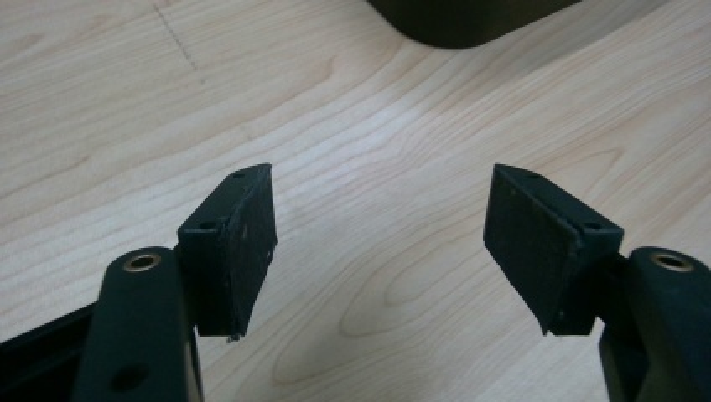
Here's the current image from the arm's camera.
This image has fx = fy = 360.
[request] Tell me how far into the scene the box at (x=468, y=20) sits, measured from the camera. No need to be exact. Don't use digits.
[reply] Two hundred one millimetres.
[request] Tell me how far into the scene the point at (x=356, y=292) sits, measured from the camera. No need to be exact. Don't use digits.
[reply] One hundred forty-seven millimetres.
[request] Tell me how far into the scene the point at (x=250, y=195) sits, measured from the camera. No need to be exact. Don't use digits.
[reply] Ninety millimetres.
